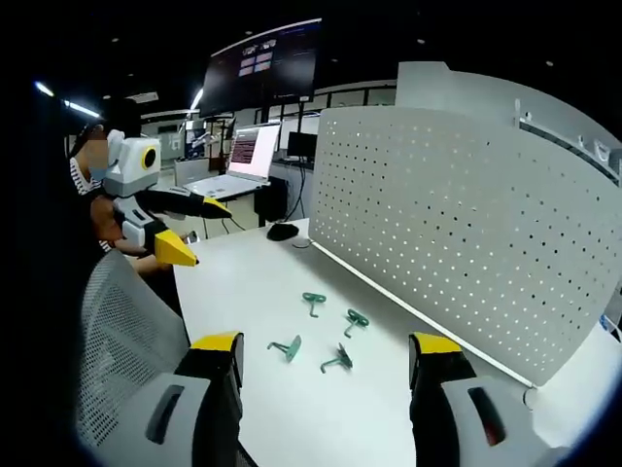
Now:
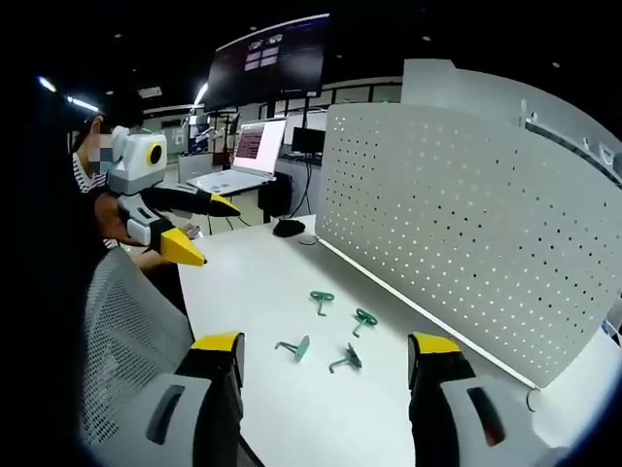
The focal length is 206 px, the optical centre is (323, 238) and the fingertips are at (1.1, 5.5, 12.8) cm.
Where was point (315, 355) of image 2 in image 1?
[307, 355]
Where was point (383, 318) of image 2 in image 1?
[375, 319]
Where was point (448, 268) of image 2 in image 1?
[439, 267]
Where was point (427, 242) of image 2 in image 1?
[417, 243]
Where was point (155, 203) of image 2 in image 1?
[150, 206]
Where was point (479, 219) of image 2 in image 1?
[469, 218]
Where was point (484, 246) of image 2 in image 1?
[475, 245]
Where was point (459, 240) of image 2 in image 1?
[449, 240]
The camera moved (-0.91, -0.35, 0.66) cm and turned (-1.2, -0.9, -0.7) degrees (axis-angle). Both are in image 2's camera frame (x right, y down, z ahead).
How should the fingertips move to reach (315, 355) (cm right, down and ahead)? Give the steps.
Same point in image 1: (307, 355)
Lens distortion: too large to triangulate
Estimated depth ≈ 26.6 cm
Right of the camera ≈ -1.1 cm
Down from the camera ≈ 17.1 cm
Offset = (right, down, depth) - fingertips = (-1.1, 17.1, 26.6) - (1.1, 5.5, 12.8) = (-2.2, 11.6, 13.8) cm
Is that point where the fingertips would close? no
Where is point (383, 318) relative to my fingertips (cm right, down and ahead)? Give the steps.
Same point in image 1: (375, 319)
Lens distortion: small
Without the rotation = (375, 319) rotated by (1.2, 0.9, 0.7) degrees = (377, 315)
Disparity in x = 377 - 383 = -6 px, too small to triangulate
Estimated depth ≈ 34.4 cm
Right of the camera ≈ 10.9 cm
Down from the camera ≈ 14.6 cm
Offset = (right, down, depth) - fingertips = (10.9, 14.6, 34.4) - (1.1, 5.5, 12.8) = (9.8, 9.1, 21.6) cm
Is that point where the fingertips would close? no
